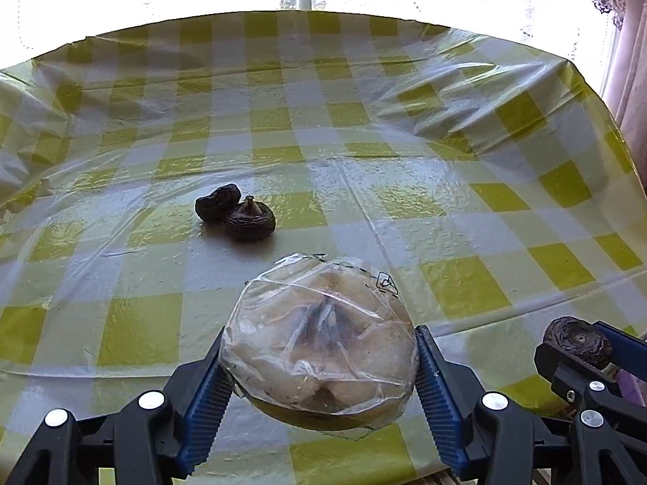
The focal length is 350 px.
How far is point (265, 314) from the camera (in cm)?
10.5
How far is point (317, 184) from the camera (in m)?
0.337
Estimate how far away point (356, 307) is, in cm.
11.2
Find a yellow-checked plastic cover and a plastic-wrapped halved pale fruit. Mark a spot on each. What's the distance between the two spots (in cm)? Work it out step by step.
Yellow-checked plastic cover: pixel (59, 272), depth ≈ 22.6 cm
Plastic-wrapped halved pale fruit: pixel (317, 347), depth ≈ 9.8 cm
Offset across the image ≈ 22.2 cm
Depth offset = 22.6 - 9.8 = 12.8 cm
Distance = √(offset across the image² + depth offset²) = √(22.2² + 12.8²) = 25.6 cm
